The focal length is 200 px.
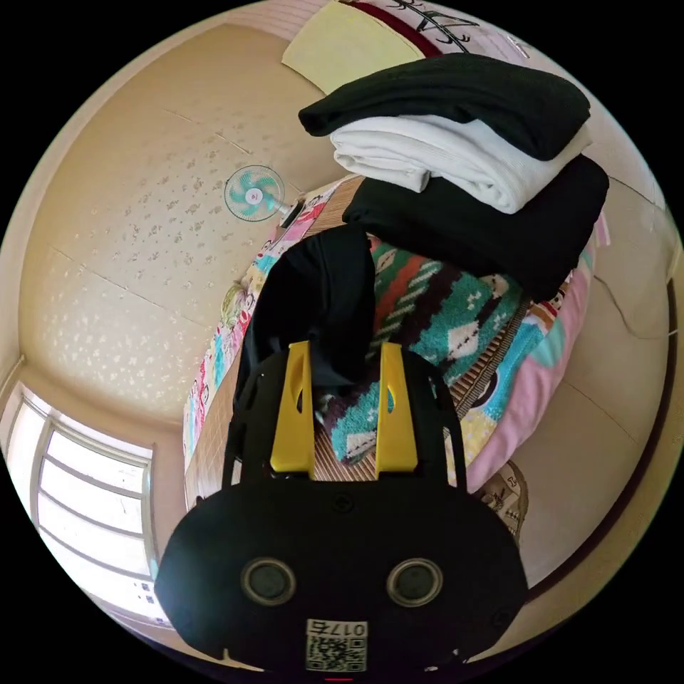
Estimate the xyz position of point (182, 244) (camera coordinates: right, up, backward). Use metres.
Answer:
(-1.577, 1.037, -1.407)

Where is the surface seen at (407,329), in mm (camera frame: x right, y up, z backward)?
(99, 32, -295)

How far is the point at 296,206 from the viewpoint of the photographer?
144.7 centimetres

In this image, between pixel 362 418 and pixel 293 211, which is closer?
pixel 362 418

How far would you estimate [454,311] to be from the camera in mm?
258

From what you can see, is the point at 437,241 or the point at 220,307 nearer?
the point at 437,241

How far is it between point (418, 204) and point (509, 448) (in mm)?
457

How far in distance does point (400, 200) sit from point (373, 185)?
115mm

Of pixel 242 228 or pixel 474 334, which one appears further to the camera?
pixel 242 228

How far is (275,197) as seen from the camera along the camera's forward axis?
1441mm

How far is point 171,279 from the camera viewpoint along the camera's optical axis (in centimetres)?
149.7

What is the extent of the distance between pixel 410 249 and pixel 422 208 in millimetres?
80

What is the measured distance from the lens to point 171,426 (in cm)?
206.9

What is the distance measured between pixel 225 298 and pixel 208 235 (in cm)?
68.2

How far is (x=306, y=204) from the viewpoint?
4.651ft

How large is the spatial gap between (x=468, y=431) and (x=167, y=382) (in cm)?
288.1

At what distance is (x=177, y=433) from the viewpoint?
2.077 meters

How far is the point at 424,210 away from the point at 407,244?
0.070 meters

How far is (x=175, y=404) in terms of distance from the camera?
2.038 metres

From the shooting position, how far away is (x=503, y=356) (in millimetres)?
275

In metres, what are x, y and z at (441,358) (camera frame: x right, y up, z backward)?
(0.143, -0.012, -0.271)
